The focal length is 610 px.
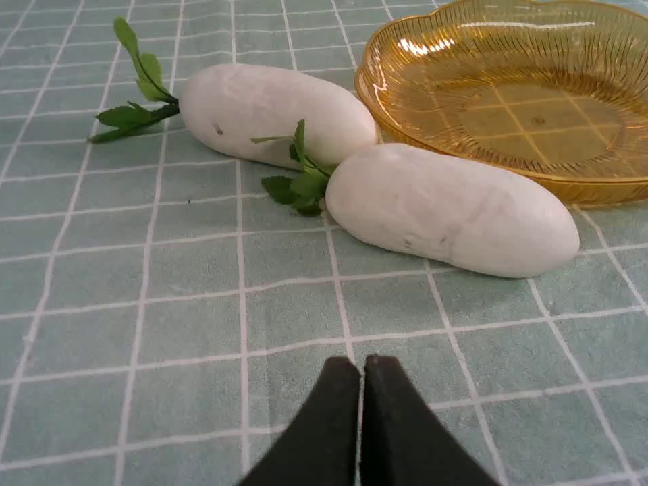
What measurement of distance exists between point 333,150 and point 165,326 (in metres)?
0.135

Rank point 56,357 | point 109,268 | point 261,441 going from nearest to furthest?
point 261,441 → point 56,357 → point 109,268

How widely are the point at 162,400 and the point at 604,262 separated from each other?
22.9 cm

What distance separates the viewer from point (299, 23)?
56.3cm

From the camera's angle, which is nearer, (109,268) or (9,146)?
(109,268)

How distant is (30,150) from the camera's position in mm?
407

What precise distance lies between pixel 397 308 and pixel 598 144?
0.203 meters

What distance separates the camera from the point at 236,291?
1.002ft

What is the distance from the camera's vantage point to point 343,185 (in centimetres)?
31.5

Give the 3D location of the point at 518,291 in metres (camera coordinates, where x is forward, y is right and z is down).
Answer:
(0.301, 0.097, 0.024)

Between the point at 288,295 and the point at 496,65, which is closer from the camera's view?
the point at 288,295

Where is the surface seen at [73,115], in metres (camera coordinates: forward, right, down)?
(0.440, -0.176, -0.090)

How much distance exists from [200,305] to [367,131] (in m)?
0.137

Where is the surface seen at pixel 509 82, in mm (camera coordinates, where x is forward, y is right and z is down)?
(462, 141, -122)

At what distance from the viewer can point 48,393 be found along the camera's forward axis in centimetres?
26.1

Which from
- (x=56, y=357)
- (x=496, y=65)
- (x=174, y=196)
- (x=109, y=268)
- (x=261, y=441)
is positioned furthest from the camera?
(x=496, y=65)

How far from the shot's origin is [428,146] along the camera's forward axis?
0.345 meters

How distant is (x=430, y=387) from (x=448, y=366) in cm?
1.4

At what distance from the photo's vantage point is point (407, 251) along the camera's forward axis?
0.311 meters

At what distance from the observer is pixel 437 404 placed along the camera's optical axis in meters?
0.253

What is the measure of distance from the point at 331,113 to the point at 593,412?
0.204 m

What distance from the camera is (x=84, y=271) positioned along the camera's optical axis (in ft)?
1.043
